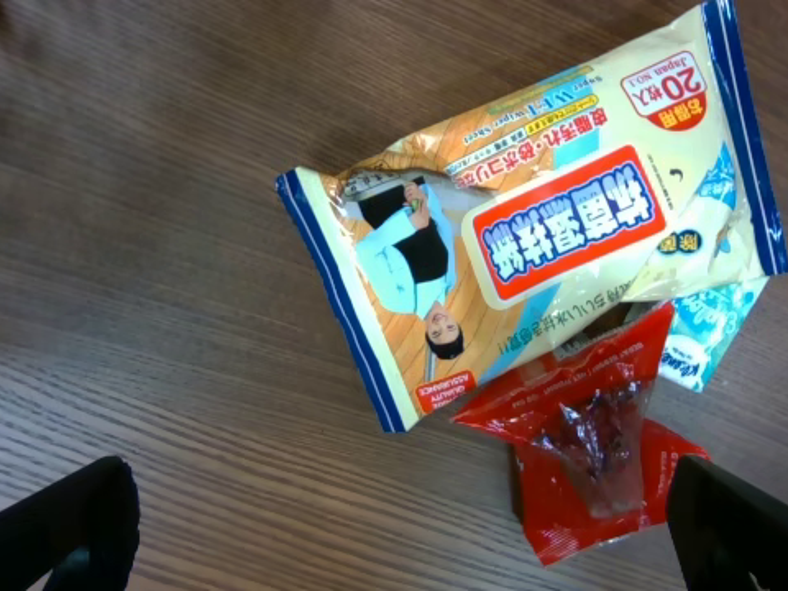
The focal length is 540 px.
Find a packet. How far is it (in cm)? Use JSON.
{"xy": [491, 230], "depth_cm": 24.6}
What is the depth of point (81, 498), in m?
0.080
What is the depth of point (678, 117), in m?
0.237
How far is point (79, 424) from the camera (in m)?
0.269
